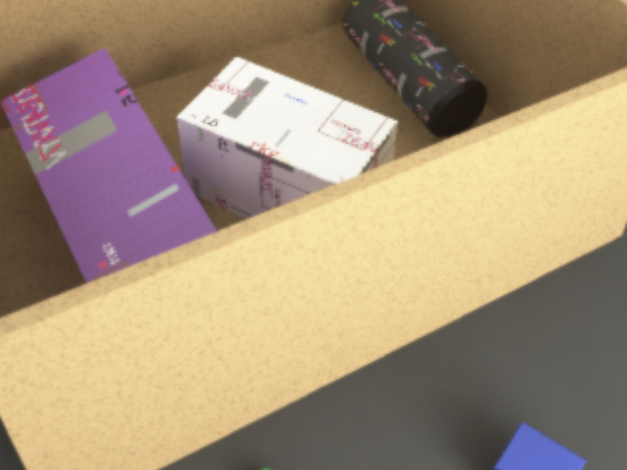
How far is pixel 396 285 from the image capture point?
1.675ft

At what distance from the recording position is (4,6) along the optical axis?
60.5 centimetres

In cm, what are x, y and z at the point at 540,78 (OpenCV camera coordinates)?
(16.1, -11.1, 62.6)

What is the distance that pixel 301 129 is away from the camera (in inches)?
22.84

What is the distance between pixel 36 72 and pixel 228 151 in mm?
168

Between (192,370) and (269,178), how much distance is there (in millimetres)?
158

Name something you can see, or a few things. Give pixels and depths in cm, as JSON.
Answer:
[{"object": "can", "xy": [414, 62], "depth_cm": 66.2}, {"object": "box", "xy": [275, 141], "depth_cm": 57.3}]

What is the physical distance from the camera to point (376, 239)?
46.5 centimetres

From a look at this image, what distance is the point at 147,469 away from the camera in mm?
516

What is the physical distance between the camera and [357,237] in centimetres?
45.4

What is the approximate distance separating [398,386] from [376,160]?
141 mm

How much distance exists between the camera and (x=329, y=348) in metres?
0.524

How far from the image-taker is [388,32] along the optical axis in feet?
2.237

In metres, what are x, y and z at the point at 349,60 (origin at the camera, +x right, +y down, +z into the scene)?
(0.029, -0.142, 0.734)
